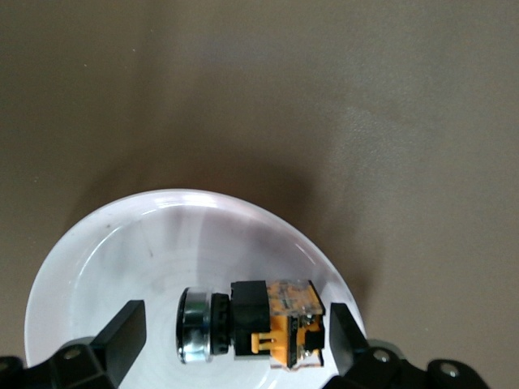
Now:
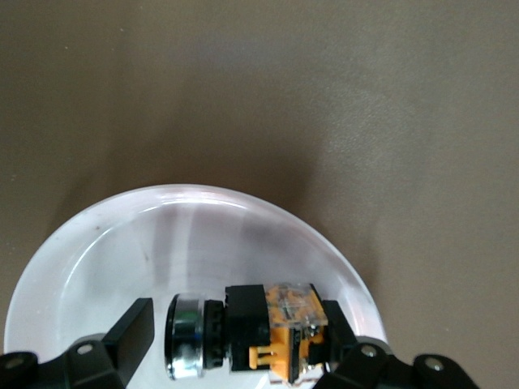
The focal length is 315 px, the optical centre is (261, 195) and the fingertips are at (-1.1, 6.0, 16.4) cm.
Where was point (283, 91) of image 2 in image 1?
[280, 108]
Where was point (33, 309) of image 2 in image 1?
[50, 296]
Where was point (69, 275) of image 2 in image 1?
[82, 267]
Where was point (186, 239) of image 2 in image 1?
[193, 238]
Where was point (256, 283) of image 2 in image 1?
[259, 279]
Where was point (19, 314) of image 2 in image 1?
[38, 301]
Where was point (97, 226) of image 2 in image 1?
[108, 224]
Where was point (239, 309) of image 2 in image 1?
[243, 301]
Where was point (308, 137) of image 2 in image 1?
[308, 153]
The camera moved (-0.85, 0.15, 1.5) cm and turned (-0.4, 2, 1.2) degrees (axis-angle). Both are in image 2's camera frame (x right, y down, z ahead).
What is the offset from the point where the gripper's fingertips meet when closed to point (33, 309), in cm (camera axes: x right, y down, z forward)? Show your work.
Match in image 1: (50, 296)
Lens distortion: small
With the camera's turn undone = (50, 296) rotated by (0.4, -2, -1.2) degrees = (36, 301)
Shift in y = 301 − 309 = -8 px, too small to triangulate
Depth by eye ≈ 16.0 cm
Right of the camera = (x − centre x) × depth / focal length = (33 − 261) × 16.0 / 315 = -11.6 cm
Down from the camera = (y − centre y) × depth / focal length = (309 − 195) × 16.0 / 315 = 5.8 cm
From the fingertips = (right, down, depth) − fingertips = (-11.6, 5.8, 16.0) − (-1.1, 6.0, 16.4) = (-10.5, -0.2, -0.4) cm
Between the fingers? no
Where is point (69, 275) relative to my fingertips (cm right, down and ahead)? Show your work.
Match in image 1: (82, 267)
Lens distortion: small
With the camera's turn undone = (82, 267) rotated by (0.4, -2, -1.2) degrees = (69, 270)
Shift in y = 270 − 275 = -5 px, too small to triangulate
Depth by eye ≈ 16.0 cm
Right of the camera ≈ -9.9 cm
Down from the camera ≈ 4.1 cm
From the fingertips = (right, down, depth) − fingertips = (-9.9, 4.1, 16.0) − (-1.1, 6.0, 16.4) = (-8.8, -1.9, -0.4) cm
Between the fingers? no
